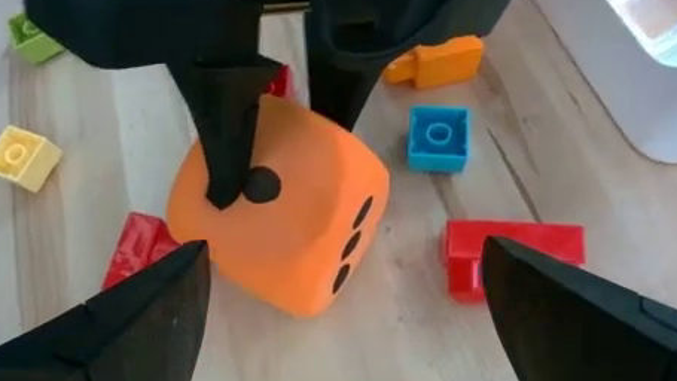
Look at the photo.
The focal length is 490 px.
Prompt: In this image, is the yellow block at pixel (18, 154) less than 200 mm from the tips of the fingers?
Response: no

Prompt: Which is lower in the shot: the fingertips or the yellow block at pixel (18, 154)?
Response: the fingertips

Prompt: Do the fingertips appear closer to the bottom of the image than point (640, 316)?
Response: no

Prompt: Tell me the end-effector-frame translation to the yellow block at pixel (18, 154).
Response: left: 197 mm; down: 34 mm; forward: 197 mm

